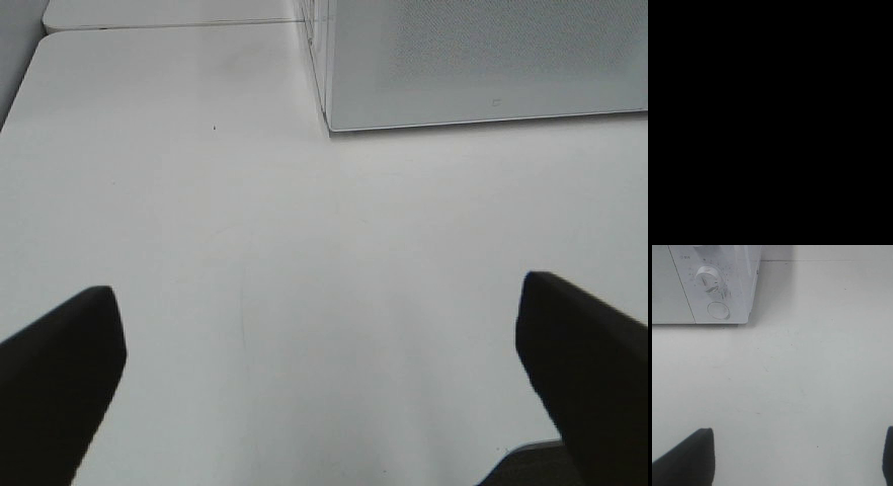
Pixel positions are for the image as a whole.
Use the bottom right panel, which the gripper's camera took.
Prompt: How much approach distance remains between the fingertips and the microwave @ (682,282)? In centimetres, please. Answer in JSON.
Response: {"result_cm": 38.2}

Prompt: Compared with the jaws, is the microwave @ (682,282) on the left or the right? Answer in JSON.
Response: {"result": "left"}

